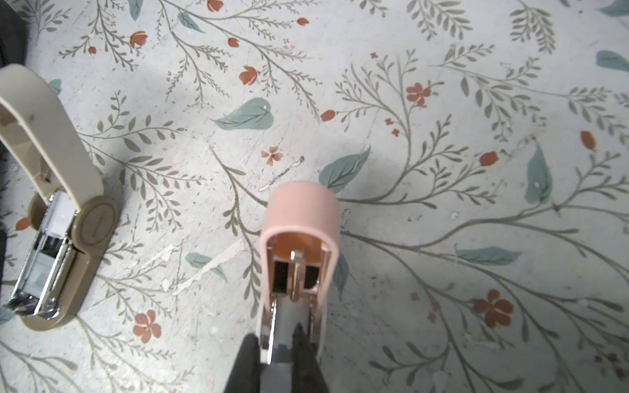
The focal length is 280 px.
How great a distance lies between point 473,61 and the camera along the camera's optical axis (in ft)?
0.556

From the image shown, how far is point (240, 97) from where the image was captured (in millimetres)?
157

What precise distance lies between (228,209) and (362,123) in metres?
0.085

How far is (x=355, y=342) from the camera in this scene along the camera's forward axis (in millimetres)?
133

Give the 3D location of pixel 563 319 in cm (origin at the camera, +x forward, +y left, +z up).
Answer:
(14.2, -10.9, -5.1)

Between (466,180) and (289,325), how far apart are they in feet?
0.368

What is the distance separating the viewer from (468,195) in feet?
0.499

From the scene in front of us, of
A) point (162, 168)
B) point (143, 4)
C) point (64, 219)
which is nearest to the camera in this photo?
point (64, 219)

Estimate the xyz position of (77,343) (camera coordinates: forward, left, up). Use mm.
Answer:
(123, 116, -68)

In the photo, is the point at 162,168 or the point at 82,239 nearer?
the point at 82,239

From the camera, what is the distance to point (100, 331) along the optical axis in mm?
125

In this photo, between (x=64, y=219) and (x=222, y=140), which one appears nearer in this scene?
(x=64, y=219)

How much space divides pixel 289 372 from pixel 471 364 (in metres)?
0.087

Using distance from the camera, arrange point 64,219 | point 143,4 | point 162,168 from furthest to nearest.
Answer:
point 143,4 > point 162,168 > point 64,219

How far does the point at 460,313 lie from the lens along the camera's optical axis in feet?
0.457

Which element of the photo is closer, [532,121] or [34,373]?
[34,373]

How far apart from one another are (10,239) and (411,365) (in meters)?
0.213

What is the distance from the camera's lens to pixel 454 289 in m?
0.141

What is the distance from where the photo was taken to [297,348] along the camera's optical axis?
85 millimetres

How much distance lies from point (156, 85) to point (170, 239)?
3.47 inches

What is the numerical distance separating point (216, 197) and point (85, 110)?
9.8 centimetres

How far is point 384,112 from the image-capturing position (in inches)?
6.29

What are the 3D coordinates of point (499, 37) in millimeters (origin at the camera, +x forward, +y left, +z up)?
(174, -104, 85)
